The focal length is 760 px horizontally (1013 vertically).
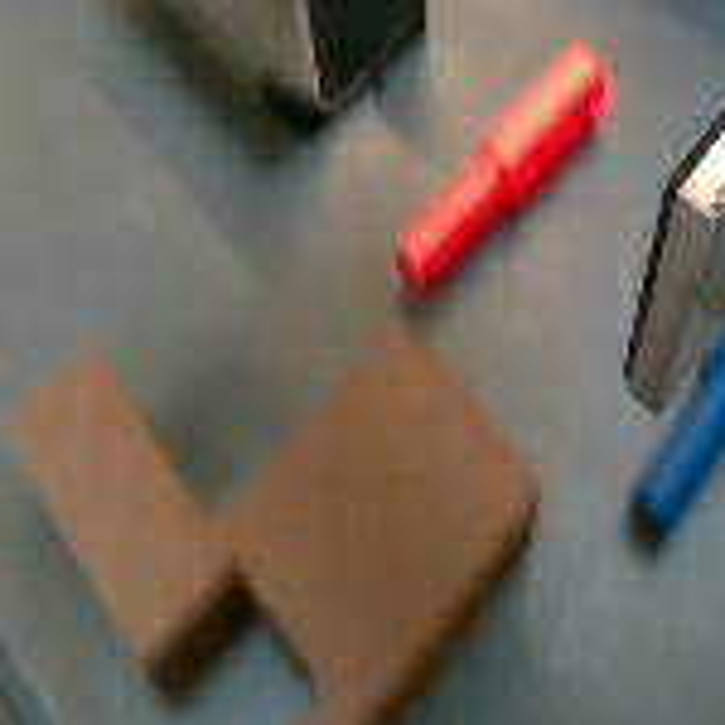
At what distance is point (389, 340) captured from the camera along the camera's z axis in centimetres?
22.7

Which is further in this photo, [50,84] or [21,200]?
[50,84]

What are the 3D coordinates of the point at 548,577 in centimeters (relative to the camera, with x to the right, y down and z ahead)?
(5.7, 4.9, 22.4)

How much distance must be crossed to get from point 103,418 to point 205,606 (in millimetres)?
53

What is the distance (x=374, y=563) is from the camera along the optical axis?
20.0 cm

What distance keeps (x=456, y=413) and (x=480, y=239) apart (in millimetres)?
78

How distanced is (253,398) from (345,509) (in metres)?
0.064

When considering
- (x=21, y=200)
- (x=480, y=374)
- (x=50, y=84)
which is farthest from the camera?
(x=50, y=84)

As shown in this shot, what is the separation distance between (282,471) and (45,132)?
0.171 metres

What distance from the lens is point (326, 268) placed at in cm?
27.7

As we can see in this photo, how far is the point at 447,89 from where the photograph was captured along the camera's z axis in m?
0.309

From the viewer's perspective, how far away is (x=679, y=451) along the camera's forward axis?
0.219 m

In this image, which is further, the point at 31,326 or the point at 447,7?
the point at 447,7

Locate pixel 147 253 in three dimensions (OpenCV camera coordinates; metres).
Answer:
(-0.078, -0.030, 0.286)

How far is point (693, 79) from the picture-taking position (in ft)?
0.992

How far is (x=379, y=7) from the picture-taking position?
0.581 feet

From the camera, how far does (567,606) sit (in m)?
0.220

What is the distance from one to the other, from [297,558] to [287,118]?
15.5 centimetres

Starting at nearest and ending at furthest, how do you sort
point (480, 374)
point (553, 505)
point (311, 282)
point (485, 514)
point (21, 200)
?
1. point (485, 514)
2. point (553, 505)
3. point (480, 374)
4. point (311, 282)
5. point (21, 200)

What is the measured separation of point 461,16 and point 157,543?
8.47 inches

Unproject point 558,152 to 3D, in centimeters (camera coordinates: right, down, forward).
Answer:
(7.4, -6.0, 27.8)

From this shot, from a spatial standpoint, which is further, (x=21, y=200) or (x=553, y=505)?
(x=21, y=200)

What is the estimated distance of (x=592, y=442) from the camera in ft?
0.790
